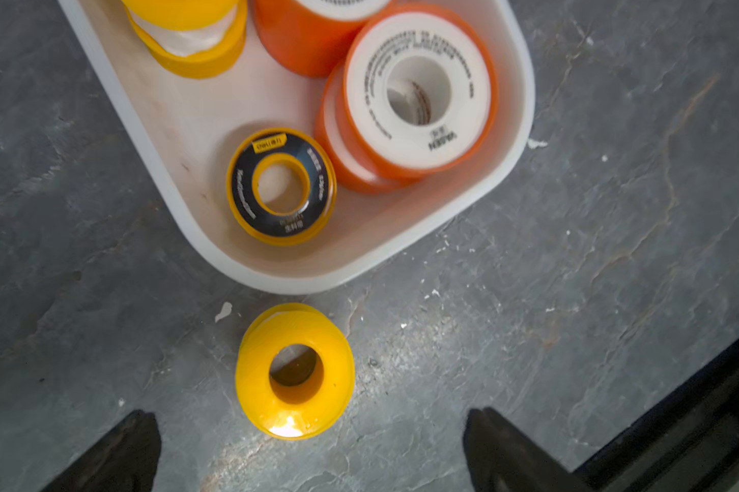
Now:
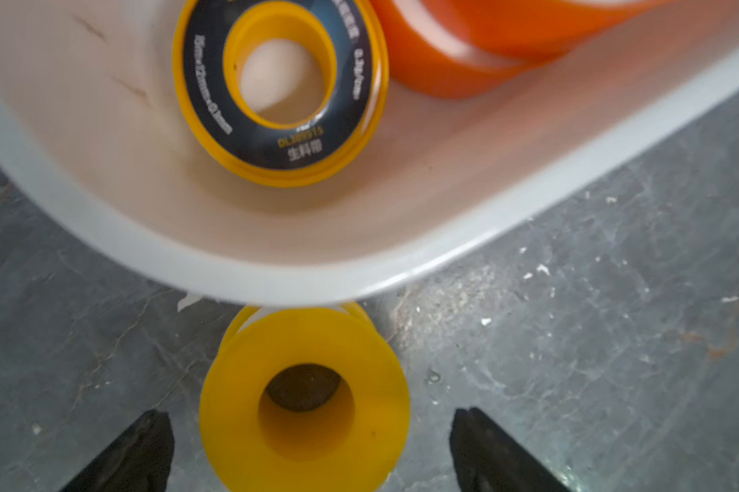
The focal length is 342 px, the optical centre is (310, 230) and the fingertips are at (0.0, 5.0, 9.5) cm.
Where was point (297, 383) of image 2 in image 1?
[289, 367]
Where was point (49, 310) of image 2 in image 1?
[135, 323]
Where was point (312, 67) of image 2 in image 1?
[296, 182]
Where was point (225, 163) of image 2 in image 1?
[251, 233]
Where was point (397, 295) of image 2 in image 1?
[348, 309]
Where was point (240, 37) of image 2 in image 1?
[261, 170]
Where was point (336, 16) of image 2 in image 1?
[309, 160]
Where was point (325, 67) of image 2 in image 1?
[304, 184]
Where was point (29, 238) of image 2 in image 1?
[127, 278]
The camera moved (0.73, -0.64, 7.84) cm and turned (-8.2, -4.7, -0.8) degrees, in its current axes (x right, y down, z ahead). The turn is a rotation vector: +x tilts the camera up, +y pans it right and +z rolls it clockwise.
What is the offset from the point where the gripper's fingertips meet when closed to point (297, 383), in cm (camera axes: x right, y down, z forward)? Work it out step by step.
Same point in image 1: (289, 367)
Lens distortion: small
Without the rotation = (289, 367) rotated by (8.2, 4.7, 0.8) degrees = (316, 313)
Shift in y = 313 - 383 = -70 px
Pixels from centre = 313 - 230 = 83 px
Depth = (focal length * move down - pixels from centre * move ahead) / shift = (342 * (-0.64) - 83 * 7.84) / (-70) = (-218.88 - 650.72) / (-70) = -869.6 / (-70) = 12.4 cm
Right of the camera: about -0.5 cm
Down from the camera: about 5.2 cm
From the fingertips = (right, down, depth) - fingertips = (-0.5, 5.2, 12.4) - (0.0, 5.0, 9.5) = (-0.5, 0.2, 2.9) cm
Would the fingertips close on that exact spot? no
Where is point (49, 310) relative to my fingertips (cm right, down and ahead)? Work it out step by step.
Same point in image 1: (135, 323)
Lens distortion: small
Without the rotation = (135, 323) rotated by (8.2, 4.7, 0.8) degrees = (172, 268)
Shift in x = 172 - 49 = 123 px
Pixels from centre = 172 - 310 = -138 px
Depth = (focal length * move right - pixels from centre * move ahead) / shift = (342 * 0.73 - (-138) * 7.84) / 123 = (249.66 - (-1081.92)) / 123 = 1331.58 / 123 = 10.8 cm
Right of the camera = (x - centre x) * depth / focal length = (49 - 310) * 10.8 / 342 = -8.2 cm
Down from the camera = (y - centre y) * depth / focal length = (310 - 230) * 10.8 / 342 = 2.5 cm
From the fingertips = (right, down, depth) - fingertips = (-8.2, 2.5, 10.8) - (0.0, 5.0, 9.5) = (-8.2, -2.5, 1.3) cm
Would the fingertips close on that exact spot? no
